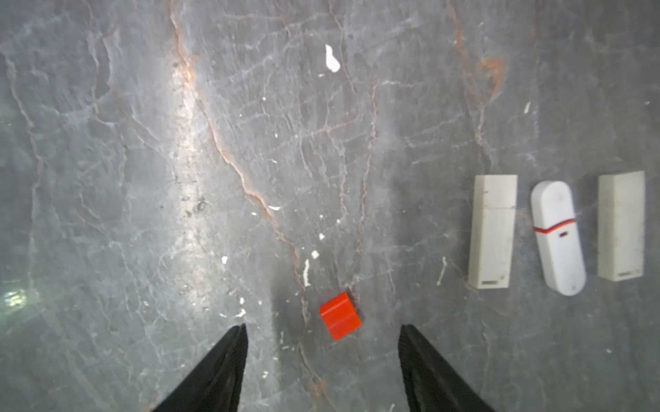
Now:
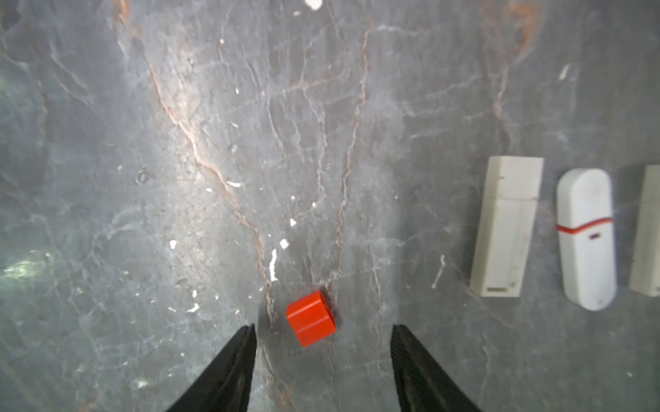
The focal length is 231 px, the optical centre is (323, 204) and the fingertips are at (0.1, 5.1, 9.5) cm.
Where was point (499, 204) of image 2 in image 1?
[486, 213]
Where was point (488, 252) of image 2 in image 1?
[480, 252]
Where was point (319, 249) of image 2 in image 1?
[343, 257]
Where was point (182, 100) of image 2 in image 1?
[233, 144]
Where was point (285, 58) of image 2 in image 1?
[313, 109]
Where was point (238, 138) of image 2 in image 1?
[277, 171]
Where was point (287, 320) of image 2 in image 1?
[319, 319]
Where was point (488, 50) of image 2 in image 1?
[468, 94]
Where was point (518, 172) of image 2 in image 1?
[498, 187]
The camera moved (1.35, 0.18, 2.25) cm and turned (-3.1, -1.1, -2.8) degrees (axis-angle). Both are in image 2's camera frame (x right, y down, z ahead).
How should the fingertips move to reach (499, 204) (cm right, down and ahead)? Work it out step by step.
In image 1: (486, 213)
Lens distortion: small
Corrected for the turn = (486, 213) rotated by (3.1, 1.1, 2.8) degrees = (492, 209)
Shift in x = 492 − 499 = -7 px, too small to triangulate
Estimated depth ≈ 9.3 cm
Right of the camera = (x − centre x) × depth / focal length = (499 − 323) × 9.3 / 231 = 7.1 cm
Down from the camera = (y − centre y) × depth / focal length = (204 − 204) × 9.3 / 231 = 0.0 cm
Offset = (right, down, depth) − fingertips = (7.1, 0.0, 9.3) − (0.1, 5.1, 9.5) = (7.0, -5.1, -0.2) cm
Between the fingers? no
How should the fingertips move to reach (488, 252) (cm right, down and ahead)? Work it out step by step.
In image 1: (480, 252)
Lens distortion: small
Corrected for the turn = (480, 252) rotated by (3.1, 1.1, 2.8) degrees = (483, 247)
Shift in x = 483 − 488 = -5 px, too small to triangulate
Estimated depth ≈ 9.6 cm
Right of the camera = (x − centre x) × depth / focal length = (488 − 323) × 9.6 / 231 = 6.9 cm
Down from the camera = (y − centre y) × depth / focal length = (252 − 204) × 9.6 / 231 = 2.0 cm
Offset = (right, down, depth) − fingertips = (6.9, 2.0, 9.6) − (0.1, 5.1, 9.5) = (6.8, -3.1, 0.1) cm
Between the fingers? no
